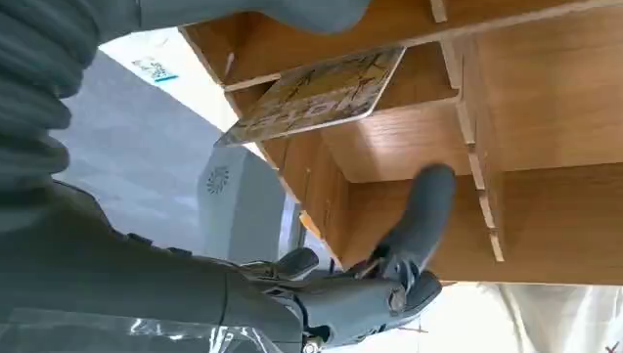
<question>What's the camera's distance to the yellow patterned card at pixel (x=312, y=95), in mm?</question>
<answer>140 millimetres.</answer>
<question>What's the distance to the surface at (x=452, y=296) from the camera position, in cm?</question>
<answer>52.0 centimetres.</answer>
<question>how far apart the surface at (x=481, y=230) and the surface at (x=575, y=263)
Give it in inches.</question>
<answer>1.9 inches.</answer>
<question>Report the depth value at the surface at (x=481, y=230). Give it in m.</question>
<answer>0.223 metres.</answer>
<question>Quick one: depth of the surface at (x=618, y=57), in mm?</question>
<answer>162 millimetres.</answer>
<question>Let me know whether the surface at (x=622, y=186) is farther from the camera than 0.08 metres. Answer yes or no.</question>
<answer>Yes.</answer>
